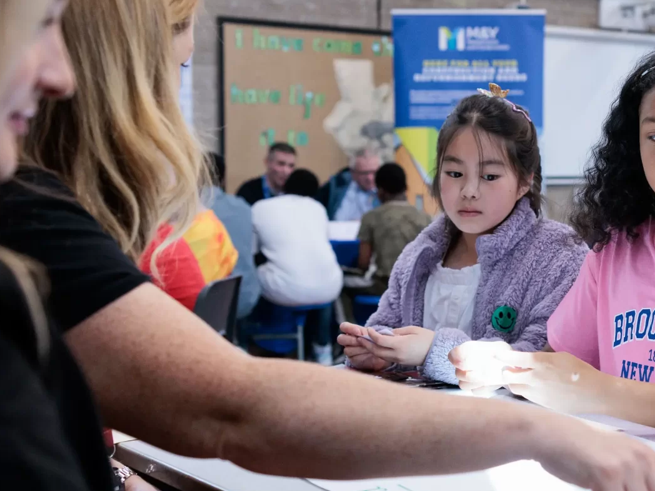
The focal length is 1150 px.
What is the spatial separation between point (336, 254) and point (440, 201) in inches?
151

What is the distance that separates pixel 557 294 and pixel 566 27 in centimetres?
553

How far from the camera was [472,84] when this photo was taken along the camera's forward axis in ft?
20.6

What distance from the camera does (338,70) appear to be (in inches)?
281

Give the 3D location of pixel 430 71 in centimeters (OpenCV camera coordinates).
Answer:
(57, -95, 632)

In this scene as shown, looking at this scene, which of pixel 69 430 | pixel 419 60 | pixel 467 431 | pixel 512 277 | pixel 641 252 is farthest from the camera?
pixel 419 60

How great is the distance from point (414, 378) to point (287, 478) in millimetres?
930

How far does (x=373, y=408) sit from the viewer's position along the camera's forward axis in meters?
1.19

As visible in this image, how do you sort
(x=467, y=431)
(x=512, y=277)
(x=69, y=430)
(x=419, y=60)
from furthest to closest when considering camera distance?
1. (x=419, y=60)
2. (x=512, y=277)
3. (x=467, y=431)
4. (x=69, y=430)

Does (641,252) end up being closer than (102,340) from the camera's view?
No

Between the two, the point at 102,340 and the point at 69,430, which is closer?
the point at 69,430

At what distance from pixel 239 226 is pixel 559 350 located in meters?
3.20

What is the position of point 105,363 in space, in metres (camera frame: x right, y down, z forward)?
(-0.22, 0.12, 1.19)

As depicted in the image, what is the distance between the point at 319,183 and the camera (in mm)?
7041

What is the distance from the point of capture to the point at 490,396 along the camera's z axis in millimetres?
2063

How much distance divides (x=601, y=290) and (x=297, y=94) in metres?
4.85

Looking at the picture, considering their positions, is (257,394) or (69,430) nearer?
(69,430)

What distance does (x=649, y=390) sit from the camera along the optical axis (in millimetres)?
1796

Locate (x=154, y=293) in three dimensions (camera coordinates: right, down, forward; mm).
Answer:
(-173, 50, 1206)

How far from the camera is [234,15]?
6830 mm

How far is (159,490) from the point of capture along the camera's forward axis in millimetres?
1831

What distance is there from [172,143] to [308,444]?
19.8 inches

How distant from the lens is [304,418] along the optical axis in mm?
1182
